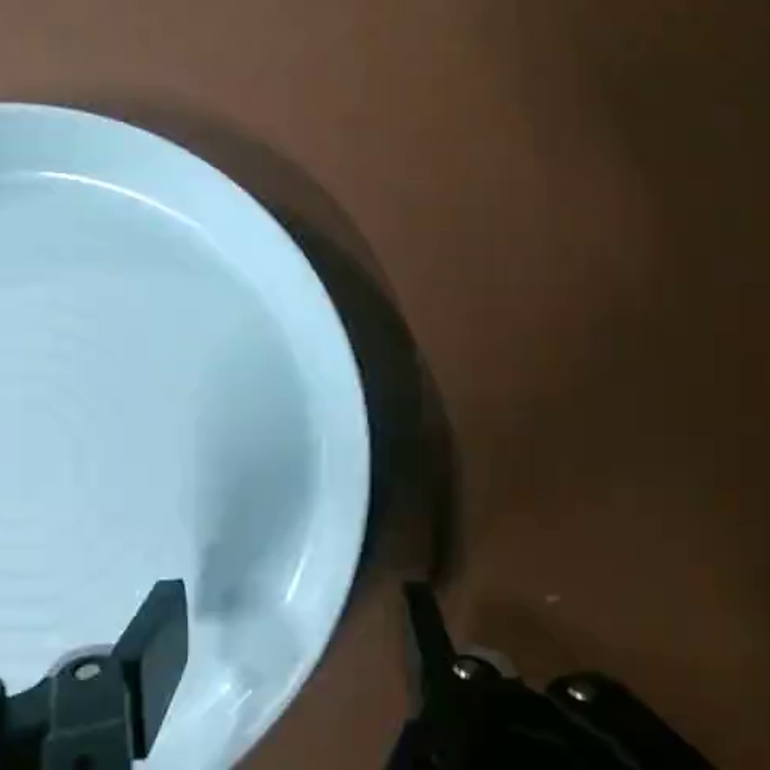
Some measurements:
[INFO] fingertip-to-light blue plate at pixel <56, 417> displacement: 6.3cm to the left, 4.6cm up and 1.1cm forward
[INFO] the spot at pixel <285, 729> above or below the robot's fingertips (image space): below
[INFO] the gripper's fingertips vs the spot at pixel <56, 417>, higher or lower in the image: lower
